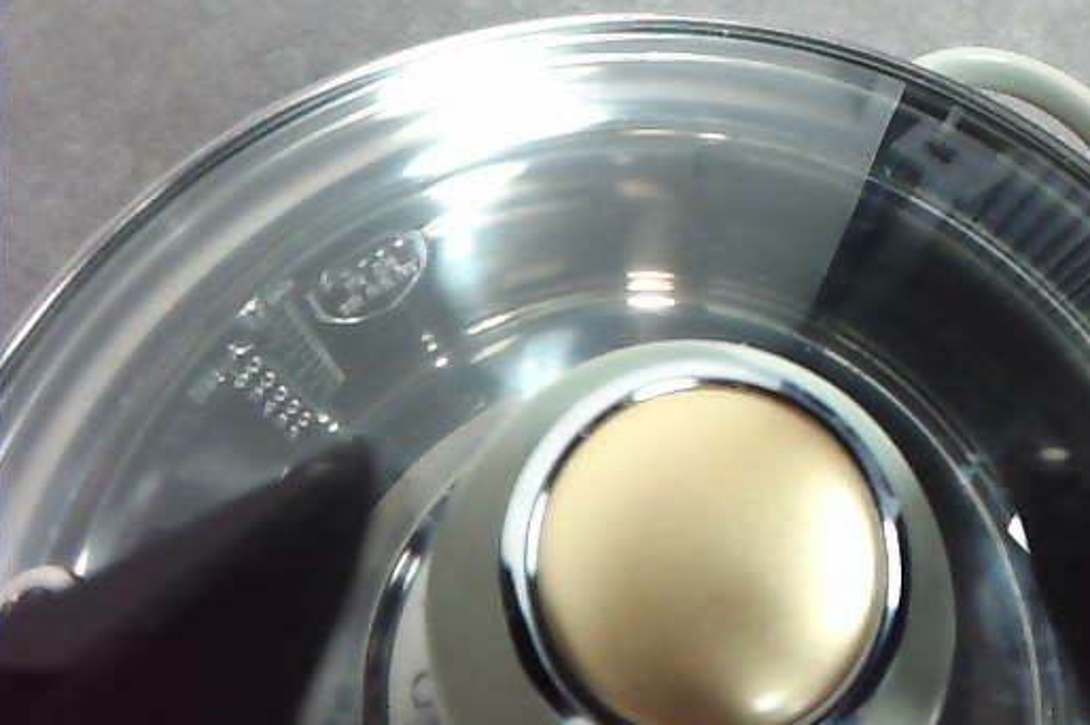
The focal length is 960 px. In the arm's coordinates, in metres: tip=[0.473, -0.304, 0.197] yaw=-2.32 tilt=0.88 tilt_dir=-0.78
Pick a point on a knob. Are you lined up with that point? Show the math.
Knob: at (707, 567)
Where the gripper would land if it went straight down: (689, 463)
Gap right in the picture ~ 0.001 m
Gap up in the picture ~ -0.018 m
Picture right, in the arm's axes = (cos(yaw), sin(yaw)) = (cos(-2.32), sin(-2.32)) = (-0.681, -0.732)
Picture up, in the arm's axes = (-sin(yaw), cos(yaw)) = (0.732, -0.681)
Move = gap right * picture right + gap up * picture up = 0.001 * (-0.681, -0.732) + (-0.018) * (0.732, -0.681) = (-0.014, 0.012) m
Target = tip + move = (0.473, -0.304) + (-0.014, 0.012) = (0.459, -0.292) m
Length of the move = sqrt((-0.014)**2 + 0.012**2) = 0.018 m
Lined up (within 0.02 m)? 0.018 < 0.02, so yes
